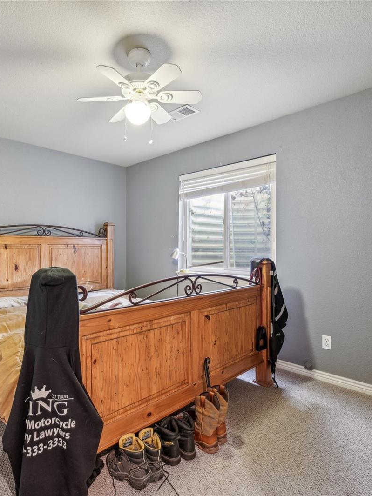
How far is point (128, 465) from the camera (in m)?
1.490
